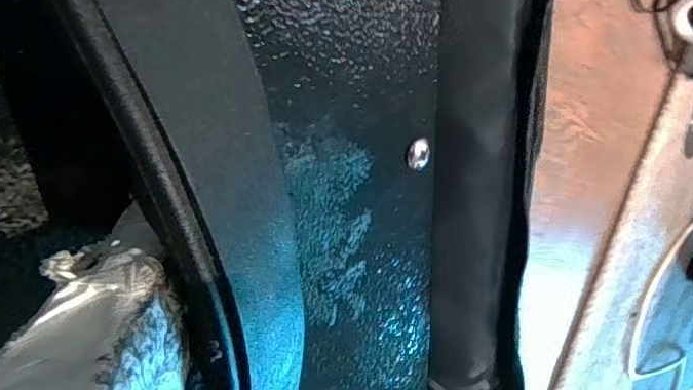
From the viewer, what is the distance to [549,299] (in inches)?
22.24

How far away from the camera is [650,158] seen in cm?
60.7

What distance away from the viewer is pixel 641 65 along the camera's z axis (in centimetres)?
53.8

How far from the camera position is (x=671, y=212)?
0.69m

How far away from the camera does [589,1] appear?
1.461 ft

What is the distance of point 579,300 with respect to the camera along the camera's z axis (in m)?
0.61

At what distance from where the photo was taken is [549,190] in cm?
50.0

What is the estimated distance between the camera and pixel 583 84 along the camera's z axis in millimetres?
479
